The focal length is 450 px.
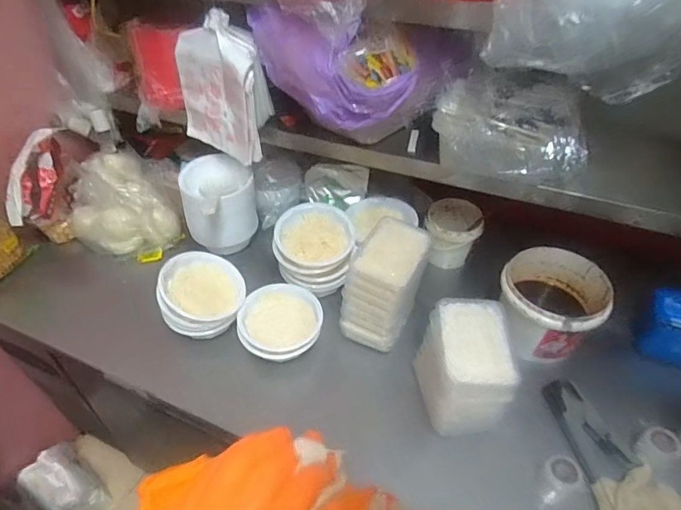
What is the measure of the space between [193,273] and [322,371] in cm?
33.5

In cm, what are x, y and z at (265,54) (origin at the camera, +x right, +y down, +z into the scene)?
(-14.5, -38.5, 87.5)

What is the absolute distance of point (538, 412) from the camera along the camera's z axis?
0.834 meters

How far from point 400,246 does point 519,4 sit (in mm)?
413

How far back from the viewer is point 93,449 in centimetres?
154.5

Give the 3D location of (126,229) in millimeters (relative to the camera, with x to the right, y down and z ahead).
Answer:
(-520, -62, 1072)

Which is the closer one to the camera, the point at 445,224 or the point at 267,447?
the point at 267,447

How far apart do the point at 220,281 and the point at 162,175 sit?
0.512 meters

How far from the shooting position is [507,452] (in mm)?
830

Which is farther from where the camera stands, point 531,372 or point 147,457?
point 147,457

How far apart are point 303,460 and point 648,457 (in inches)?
30.01

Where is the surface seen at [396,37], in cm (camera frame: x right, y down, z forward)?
(9.8, -38.4, 82.2)

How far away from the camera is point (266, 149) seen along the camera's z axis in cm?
113.1

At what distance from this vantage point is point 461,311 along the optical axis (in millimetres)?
776

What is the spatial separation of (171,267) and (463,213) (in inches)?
27.18

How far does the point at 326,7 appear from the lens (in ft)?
2.322

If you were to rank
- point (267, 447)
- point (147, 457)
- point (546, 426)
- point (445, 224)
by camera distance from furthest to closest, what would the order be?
point (147, 457)
point (445, 224)
point (546, 426)
point (267, 447)

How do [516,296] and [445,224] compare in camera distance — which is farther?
[445,224]

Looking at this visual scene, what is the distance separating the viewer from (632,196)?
3.706ft

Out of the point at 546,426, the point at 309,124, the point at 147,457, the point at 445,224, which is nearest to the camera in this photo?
the point at 546,426

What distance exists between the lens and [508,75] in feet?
2.774

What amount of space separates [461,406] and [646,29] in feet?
1.881

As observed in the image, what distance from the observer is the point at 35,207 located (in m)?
1.035
